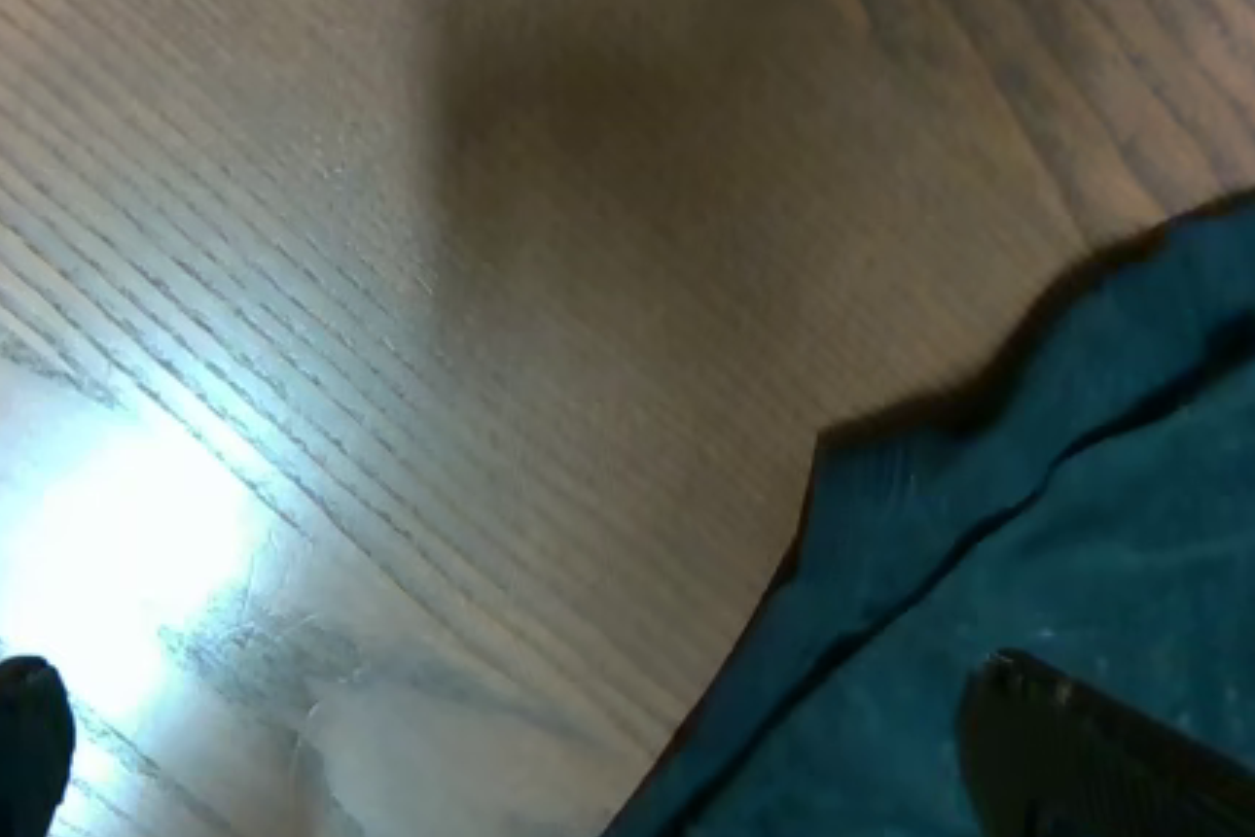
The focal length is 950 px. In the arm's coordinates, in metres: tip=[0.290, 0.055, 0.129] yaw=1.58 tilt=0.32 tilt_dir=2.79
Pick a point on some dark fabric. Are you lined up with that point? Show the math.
Dark fabric: at (1174, 529)
Spot straight below the gripper: (447, 414)
Error right in the image: about 0.198 m
Error up in the image: about -0.034 m
Image right, in the arm's axes = (cos(yaw), sin(yaw)) = (cos(1.58), sin(1.58)) = (-0.009, 1.000)
Image up, in the arm's axes = (-sin(yaw), cos(yaw)) = (-1.000, -0.009)
Move = error right * image right + error up * image up = 0.198 * (-0.009, 1.000) + (-0.034) * (-1.000, -0.009) = (0.032, 0.198) m
New position = tip + move = (0.290, 0.055) + (0.032, 0.198) = (0.322, 0.253) m
Length of the move = sqrt(0.032^2 + 0.198^2) = 0.201 m
Lined up (within 0.02 m)? 0.201 >= 0.02, so no
